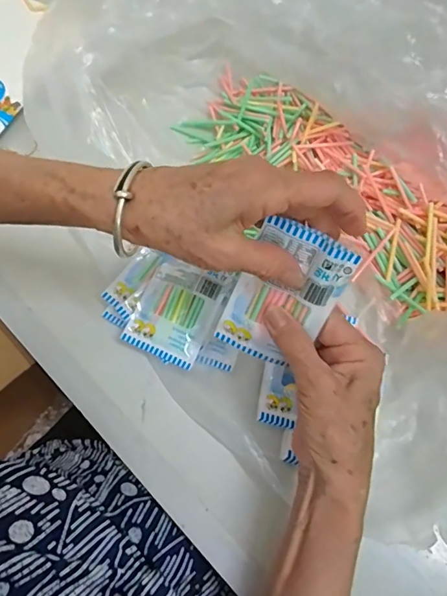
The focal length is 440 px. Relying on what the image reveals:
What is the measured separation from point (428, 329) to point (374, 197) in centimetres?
14.4

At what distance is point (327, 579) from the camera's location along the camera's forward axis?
262mm

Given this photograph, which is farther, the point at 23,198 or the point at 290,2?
the point at 290,2

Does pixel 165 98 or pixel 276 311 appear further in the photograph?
pixel 165 98

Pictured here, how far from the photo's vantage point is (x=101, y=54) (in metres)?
0.436

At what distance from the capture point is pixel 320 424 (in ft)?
0.866

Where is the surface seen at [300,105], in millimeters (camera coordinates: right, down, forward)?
(80, -200, 455)

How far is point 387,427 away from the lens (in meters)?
0.361

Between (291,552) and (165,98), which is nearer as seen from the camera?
(291,552)

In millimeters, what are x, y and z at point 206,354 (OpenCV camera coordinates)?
(-15, 50, 386)

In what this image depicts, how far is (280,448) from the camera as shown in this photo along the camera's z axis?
35.3 cm

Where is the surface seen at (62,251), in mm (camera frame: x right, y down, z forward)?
(-157, -46, 425)

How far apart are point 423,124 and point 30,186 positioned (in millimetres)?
337

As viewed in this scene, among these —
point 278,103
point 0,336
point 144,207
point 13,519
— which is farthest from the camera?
point 0,336

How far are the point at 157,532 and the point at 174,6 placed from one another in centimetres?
49.6

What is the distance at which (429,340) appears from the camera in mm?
353

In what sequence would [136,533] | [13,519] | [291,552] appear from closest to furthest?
[13,519]
[291,552]
[136,533]

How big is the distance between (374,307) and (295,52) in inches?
11.32

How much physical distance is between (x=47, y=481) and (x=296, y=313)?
20.1cm

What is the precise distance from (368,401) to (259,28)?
0.387 metres

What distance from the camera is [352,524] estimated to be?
26.1 centimetres

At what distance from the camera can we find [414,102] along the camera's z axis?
1.256ft

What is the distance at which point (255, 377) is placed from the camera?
0.373 metres
